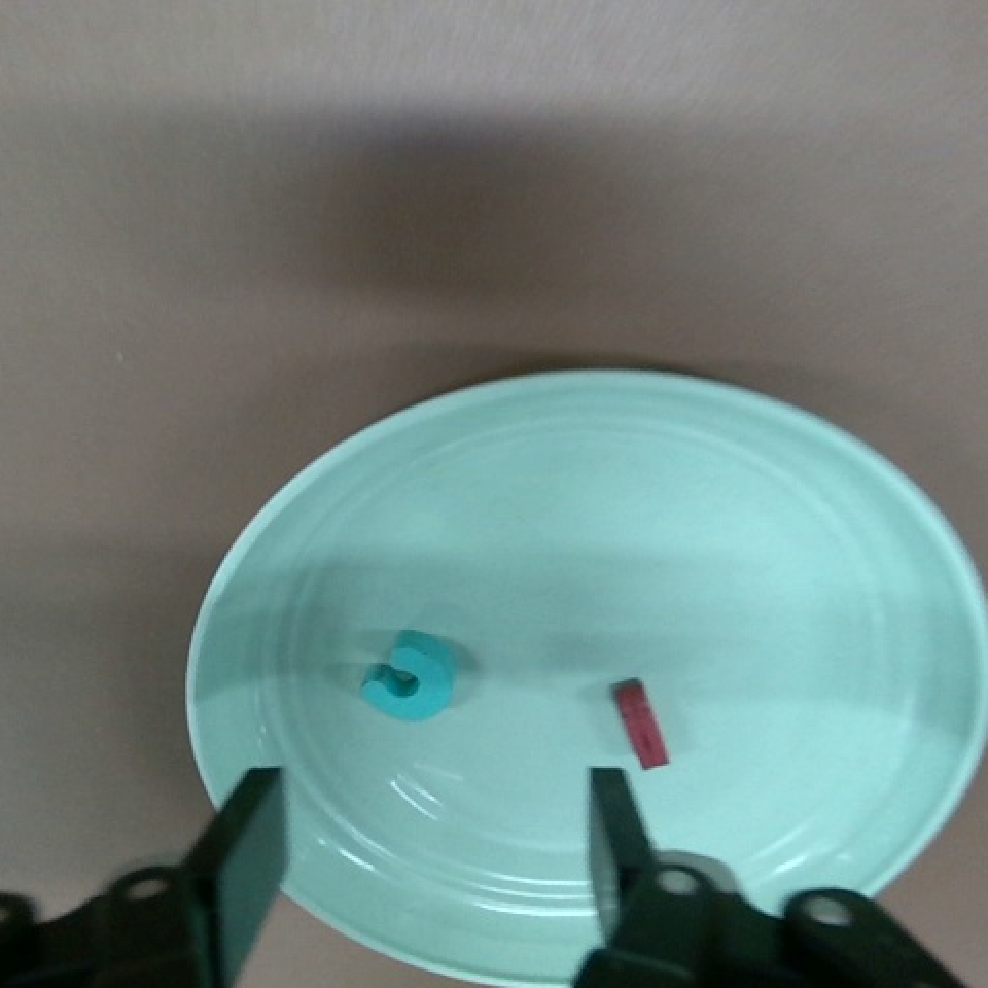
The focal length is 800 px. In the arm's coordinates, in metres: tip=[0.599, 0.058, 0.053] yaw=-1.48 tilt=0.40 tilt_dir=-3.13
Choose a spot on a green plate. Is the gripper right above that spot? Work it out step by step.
Green plate: pixel (812, 515)
Spot straight below the gripper: (451, 650)
Offset right in the picture ≈ 0.087 m
Offset up in the picture ≈ 0.040 m
Picture right, in the arm's axes = (cos(yaw), sin(yaw)) = (cos(-1.48), sin(-1.48)) = (0.091, -0.996)
Picture up, in the arm's axes = (-sin(yaw), cos(yaw)) = (0.996, 0.091)
Move = offset right · picture right + offset up · picture up = 0.087 · (0.091, -0.996) + 0.040 · (0.996, 0.091) = (0.048, -0.083) m
Goal = tip + move = (0.599, 0.058) + (0.048, -0.083) = (0.647, -0.025) m
Length of the move = √(0.048² + (-0.083)²) = 0.096 m
Lined up (within 0.02 m)? 0.096 ≥ 0.02, so no
